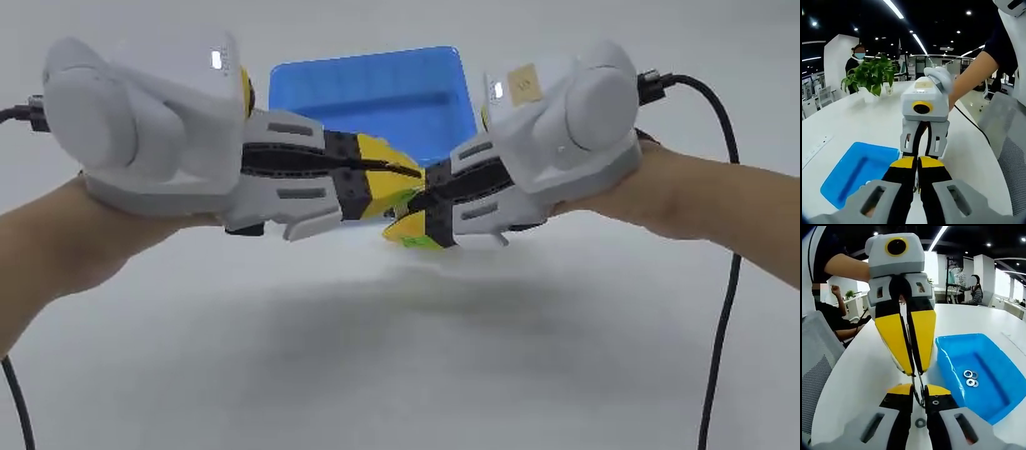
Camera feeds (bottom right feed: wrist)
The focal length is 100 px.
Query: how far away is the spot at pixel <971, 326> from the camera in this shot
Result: Approx. 34.0 cm
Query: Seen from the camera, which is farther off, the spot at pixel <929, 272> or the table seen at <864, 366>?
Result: The spot at pixel <929, 272>
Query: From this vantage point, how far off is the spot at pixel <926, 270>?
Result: Approx. 350.4 cm
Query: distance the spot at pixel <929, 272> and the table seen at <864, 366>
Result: Approx. 448.6 cm
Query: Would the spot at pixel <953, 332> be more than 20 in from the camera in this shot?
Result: No
